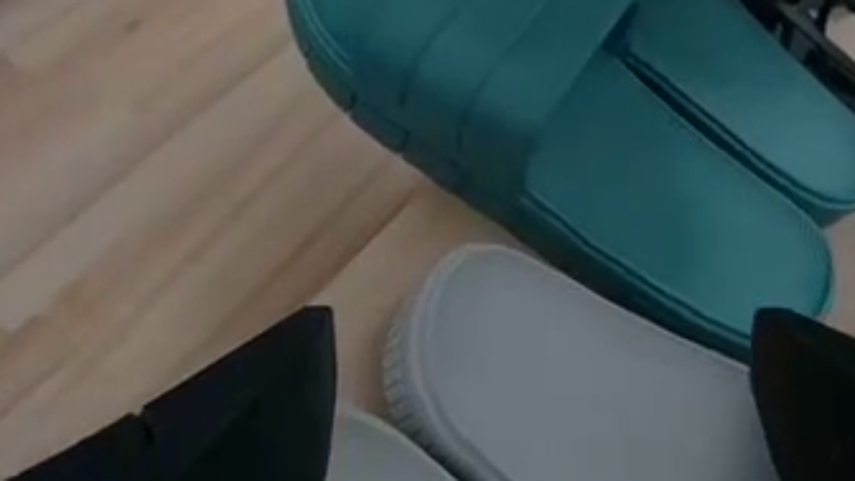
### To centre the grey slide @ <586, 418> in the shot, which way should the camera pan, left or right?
right

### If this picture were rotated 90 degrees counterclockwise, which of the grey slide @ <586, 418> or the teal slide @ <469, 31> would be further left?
the teal slide

